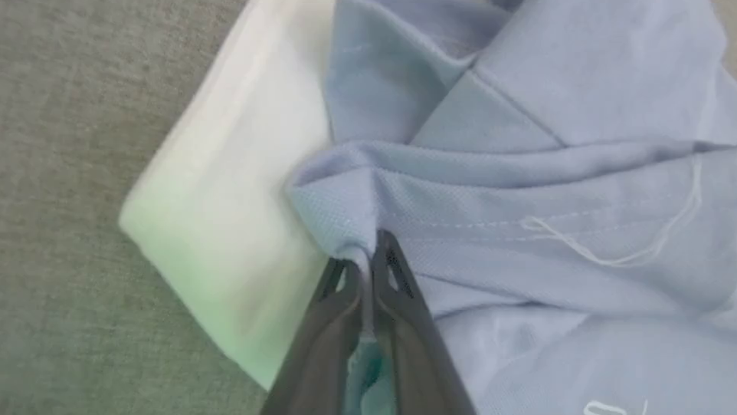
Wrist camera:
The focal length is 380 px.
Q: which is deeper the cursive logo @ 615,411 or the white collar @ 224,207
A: The cursive logo, it's more distant.
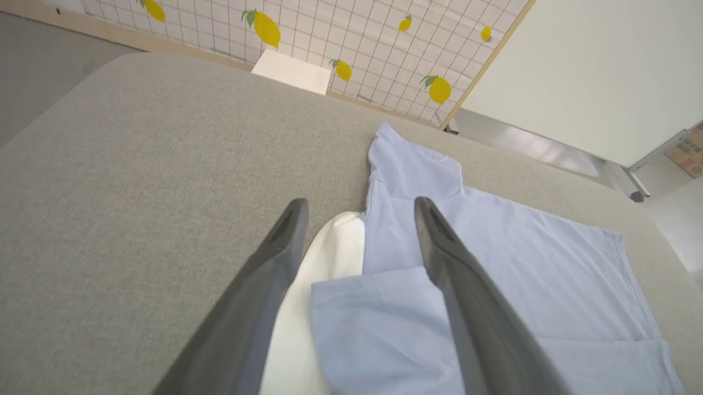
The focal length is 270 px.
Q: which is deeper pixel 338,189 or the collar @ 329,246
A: Pixel 338,189, it's more distant.
